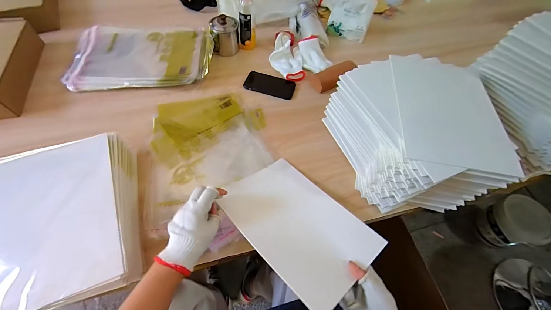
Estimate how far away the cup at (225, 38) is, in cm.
78.2
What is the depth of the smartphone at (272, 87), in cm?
74.5
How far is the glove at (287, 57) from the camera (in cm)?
79.3
